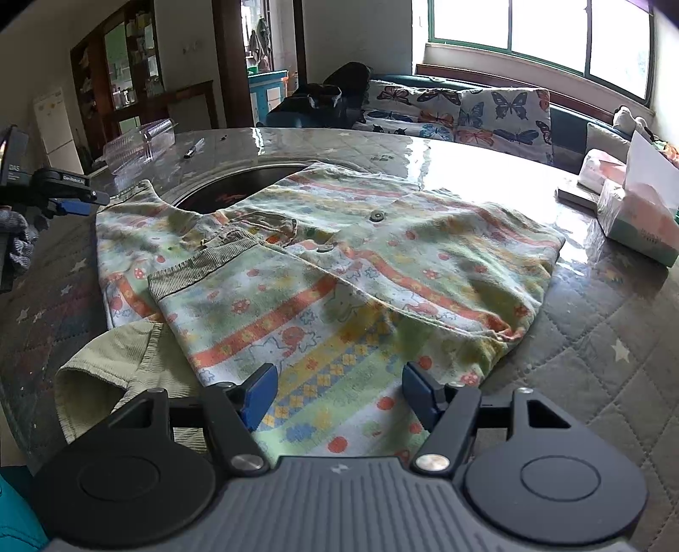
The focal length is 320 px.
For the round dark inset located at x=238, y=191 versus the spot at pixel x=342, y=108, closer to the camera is the round dark inset located at x=238, y=191.
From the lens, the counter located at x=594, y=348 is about 7 inches away.
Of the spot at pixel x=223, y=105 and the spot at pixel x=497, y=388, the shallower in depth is the spot at pixel x=497, y=388.
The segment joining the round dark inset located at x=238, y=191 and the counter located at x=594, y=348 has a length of 16 inches.
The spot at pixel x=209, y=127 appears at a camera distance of 96 inches.
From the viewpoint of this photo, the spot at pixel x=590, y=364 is 6 inches away.
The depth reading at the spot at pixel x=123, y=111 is 78 inches.
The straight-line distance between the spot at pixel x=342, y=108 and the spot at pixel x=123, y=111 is 83 inches.
